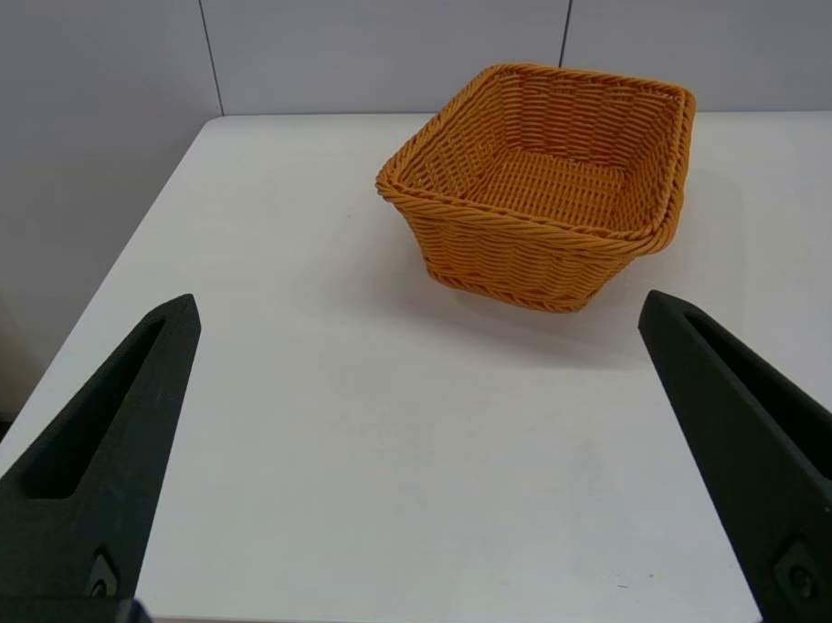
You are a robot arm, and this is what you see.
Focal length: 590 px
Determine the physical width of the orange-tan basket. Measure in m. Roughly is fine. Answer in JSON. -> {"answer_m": 0.20}
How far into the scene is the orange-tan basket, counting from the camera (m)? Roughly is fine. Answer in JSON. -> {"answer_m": 0.56}
